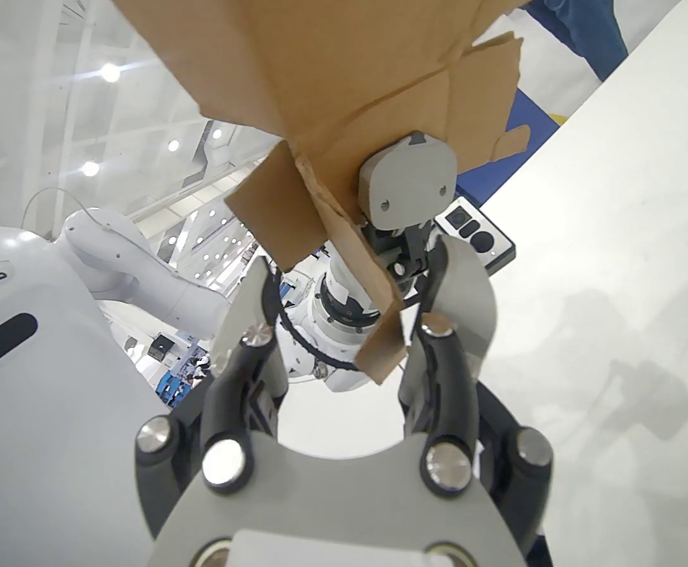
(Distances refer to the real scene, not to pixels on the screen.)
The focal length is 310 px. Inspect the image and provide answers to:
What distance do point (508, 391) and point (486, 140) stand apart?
0.924 feet

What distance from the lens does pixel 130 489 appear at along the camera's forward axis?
0.294 m

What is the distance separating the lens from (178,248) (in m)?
5.832

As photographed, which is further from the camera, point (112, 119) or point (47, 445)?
point (112, 119)

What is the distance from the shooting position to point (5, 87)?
104.12 inches

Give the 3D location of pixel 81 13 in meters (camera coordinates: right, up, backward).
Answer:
(-2.884, 2.951, -2.780)

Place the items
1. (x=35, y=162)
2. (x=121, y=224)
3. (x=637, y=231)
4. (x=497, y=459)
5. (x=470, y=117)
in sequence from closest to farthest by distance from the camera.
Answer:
(x=497, y=459) → (x=470, y=117) → (x=637, y=231) → (x=121, y=224) → (x=35, y=162)

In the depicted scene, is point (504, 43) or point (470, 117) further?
point (470, 117)

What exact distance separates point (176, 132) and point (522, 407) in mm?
6189

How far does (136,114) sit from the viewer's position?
409.9 cm

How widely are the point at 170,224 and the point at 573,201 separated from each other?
6.319 metres

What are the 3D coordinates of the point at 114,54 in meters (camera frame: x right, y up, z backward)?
(-2.861, 2.855, -3.347)

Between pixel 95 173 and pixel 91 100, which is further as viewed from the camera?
pixel 95 173

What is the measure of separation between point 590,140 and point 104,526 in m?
0.780

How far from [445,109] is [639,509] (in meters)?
0.284

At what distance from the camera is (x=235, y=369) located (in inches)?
3.25

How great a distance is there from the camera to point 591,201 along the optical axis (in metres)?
0.399

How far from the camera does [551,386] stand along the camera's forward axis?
12.18 inches

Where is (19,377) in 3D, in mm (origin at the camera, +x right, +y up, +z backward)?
(-287, -85, -249)

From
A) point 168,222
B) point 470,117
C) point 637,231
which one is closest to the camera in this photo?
point 470,117

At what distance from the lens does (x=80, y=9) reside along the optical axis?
2.750 m

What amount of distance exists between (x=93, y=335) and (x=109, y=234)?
172mm

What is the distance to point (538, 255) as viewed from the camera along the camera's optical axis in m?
0.426
